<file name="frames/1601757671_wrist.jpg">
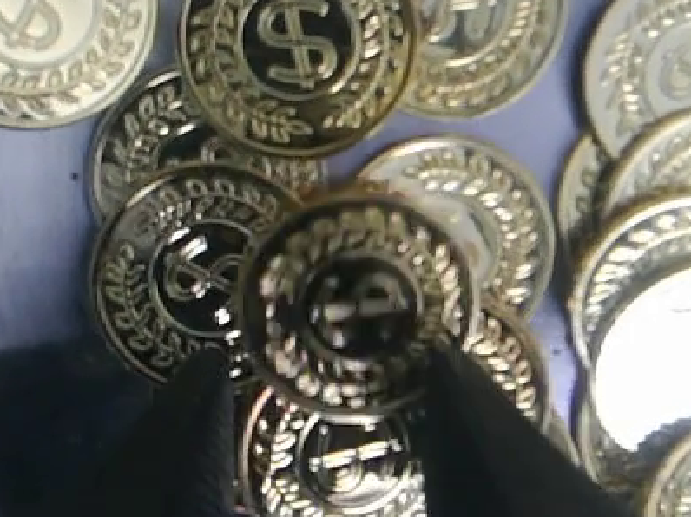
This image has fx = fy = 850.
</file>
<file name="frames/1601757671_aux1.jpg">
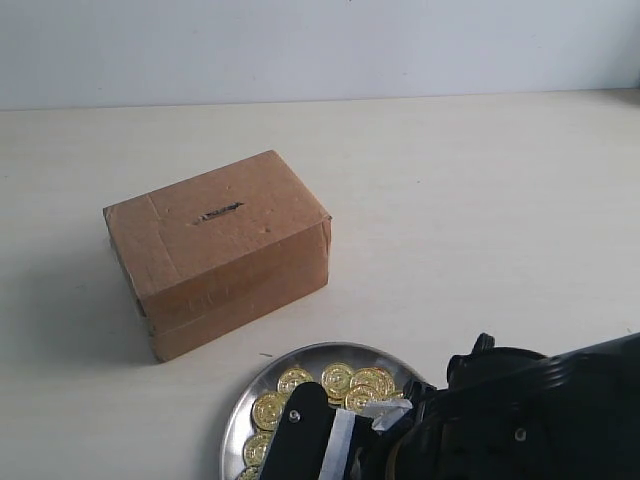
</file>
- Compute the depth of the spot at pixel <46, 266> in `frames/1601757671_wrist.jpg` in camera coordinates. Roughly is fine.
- 12 centimetres.
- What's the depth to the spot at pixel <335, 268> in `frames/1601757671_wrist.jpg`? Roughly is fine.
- 11 centimetres.
